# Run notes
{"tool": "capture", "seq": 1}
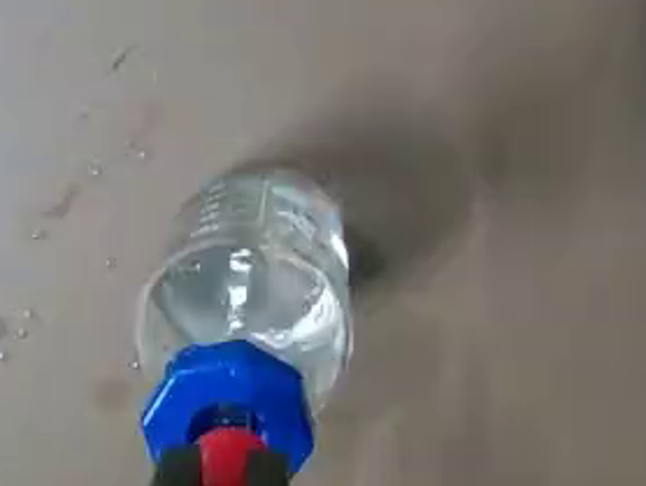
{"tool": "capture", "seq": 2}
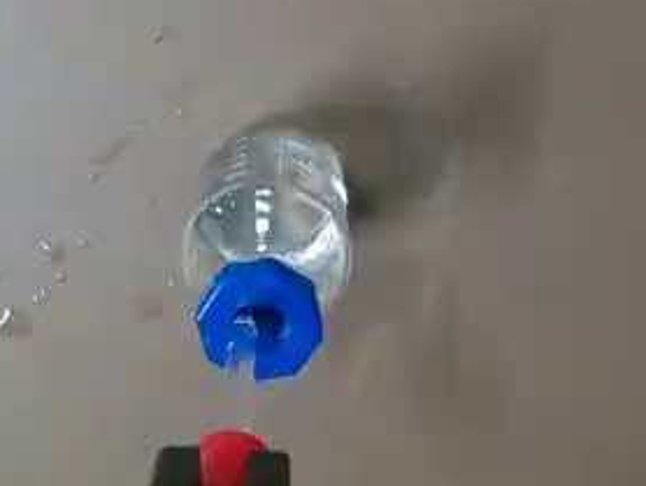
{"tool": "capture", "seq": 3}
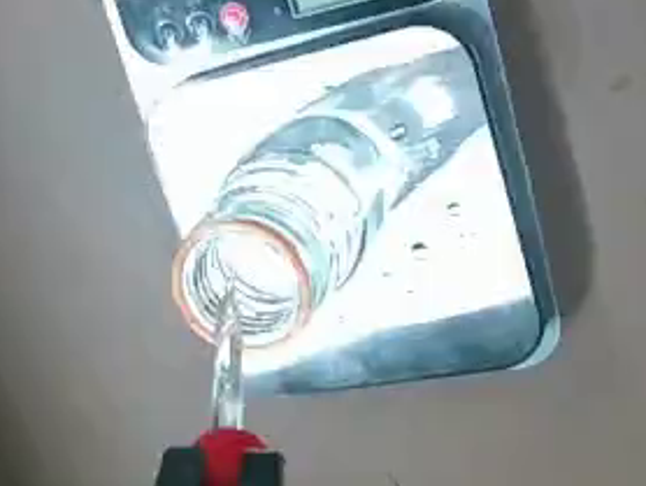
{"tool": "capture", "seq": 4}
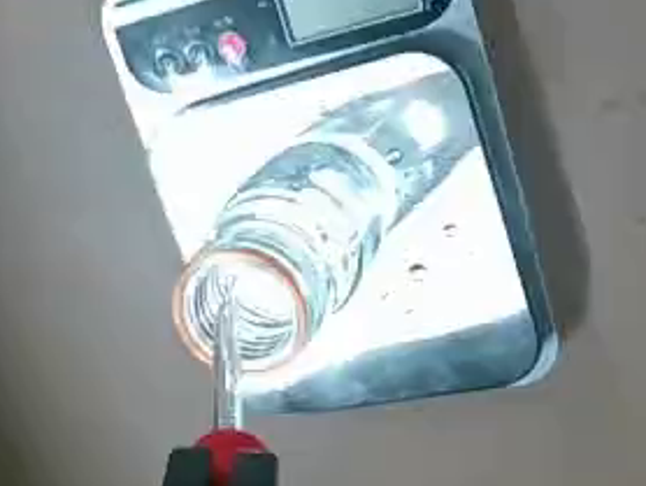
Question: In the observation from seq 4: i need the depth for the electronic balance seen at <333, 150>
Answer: Approximately 33.7 centimetres.

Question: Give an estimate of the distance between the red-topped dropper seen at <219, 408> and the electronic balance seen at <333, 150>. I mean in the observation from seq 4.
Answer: Around 16.7 centimetres.

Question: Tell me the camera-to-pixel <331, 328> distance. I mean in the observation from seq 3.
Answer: I'd estimate 37.6 centimetres.

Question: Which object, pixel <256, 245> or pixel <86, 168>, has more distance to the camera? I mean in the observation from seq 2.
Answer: Pixel <86, 168> is more distant.

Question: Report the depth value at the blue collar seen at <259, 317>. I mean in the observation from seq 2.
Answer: Roughly 25.7 centimetres.

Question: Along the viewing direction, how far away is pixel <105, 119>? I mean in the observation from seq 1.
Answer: It's 27.1 centimetres away.

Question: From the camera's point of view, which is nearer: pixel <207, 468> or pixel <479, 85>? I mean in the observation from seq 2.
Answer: Pixel <207, 468>, I think.

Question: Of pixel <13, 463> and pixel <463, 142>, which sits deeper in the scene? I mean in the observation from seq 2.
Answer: That's pixel <13, 463>.

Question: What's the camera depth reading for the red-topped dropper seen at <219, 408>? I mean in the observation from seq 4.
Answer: 18.7 centimetres.

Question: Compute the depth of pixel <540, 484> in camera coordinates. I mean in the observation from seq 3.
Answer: I'd say 41.8 centimetres.

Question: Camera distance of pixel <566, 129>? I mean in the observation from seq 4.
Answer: Maybe 35.4 centimetres.

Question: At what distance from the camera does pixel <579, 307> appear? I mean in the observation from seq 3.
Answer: Estimated at 37.9 centimetres.

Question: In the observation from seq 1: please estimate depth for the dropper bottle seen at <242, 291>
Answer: Approximately 21.9 centimetres.

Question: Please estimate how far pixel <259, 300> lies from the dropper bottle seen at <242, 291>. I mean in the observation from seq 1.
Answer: Close to 0.5 centimetres.

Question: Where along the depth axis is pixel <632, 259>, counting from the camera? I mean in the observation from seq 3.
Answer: 36.5 centimetres, roughly.

